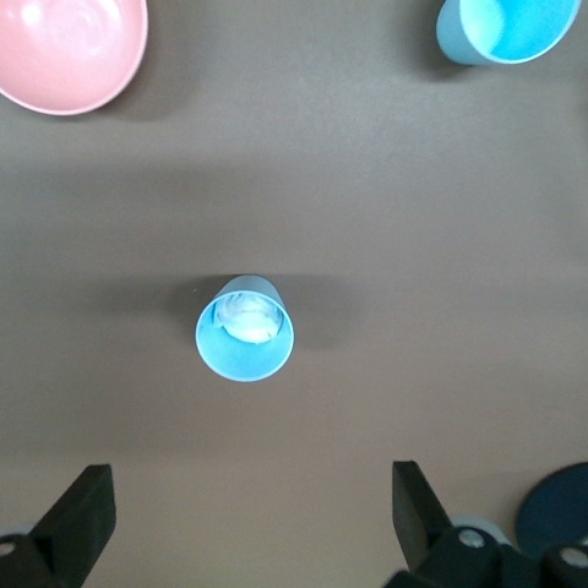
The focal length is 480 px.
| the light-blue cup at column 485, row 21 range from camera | 36.8 cm. |
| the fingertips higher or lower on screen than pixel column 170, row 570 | Higher. |
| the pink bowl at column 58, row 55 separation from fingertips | 36.1 cm. |
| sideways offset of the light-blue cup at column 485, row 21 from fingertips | Right 17.0 cm. |
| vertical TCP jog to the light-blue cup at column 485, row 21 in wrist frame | Up 25.0 cm. |
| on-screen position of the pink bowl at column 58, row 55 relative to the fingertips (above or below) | Above. |
